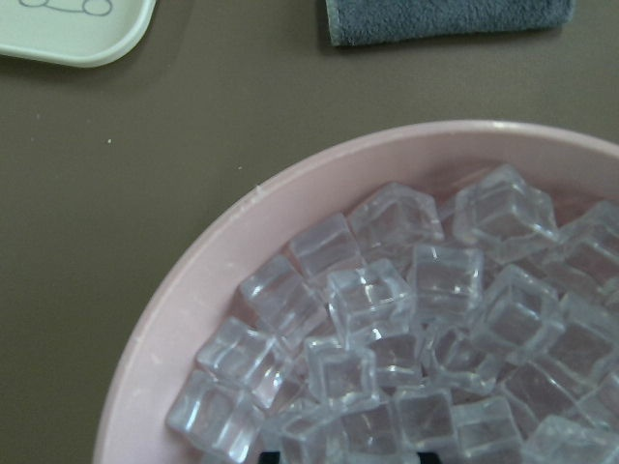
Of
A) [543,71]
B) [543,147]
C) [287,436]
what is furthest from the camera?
[543,71]

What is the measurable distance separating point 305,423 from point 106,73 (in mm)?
215

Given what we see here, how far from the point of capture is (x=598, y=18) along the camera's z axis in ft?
0.755

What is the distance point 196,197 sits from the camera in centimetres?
23.4

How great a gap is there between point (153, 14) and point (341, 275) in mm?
199

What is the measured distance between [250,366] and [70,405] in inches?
4.90

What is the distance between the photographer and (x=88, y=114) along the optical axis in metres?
0.249

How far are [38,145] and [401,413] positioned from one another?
0.234 m

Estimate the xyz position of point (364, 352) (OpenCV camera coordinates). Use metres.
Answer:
(0.019, 0.043, 0.157)

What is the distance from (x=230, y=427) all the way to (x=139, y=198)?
0.135m

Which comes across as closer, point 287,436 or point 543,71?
point 287,436

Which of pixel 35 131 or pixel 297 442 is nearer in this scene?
pixel 297 442

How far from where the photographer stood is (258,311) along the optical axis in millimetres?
157

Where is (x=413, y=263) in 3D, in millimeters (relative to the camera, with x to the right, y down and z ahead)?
(36, 11, 155)

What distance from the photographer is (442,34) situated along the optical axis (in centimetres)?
23.2

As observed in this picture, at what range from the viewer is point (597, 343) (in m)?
0.150

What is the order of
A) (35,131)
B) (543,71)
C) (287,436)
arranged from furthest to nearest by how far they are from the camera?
(35,131) → (543,71) → (287,436)

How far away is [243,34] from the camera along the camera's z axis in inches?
9.79

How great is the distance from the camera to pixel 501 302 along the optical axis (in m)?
0.155

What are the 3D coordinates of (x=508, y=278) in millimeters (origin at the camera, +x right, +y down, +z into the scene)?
(68, 17, 155)

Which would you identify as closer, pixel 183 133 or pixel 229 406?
pixel 229 406

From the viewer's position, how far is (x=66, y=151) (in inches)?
9.70
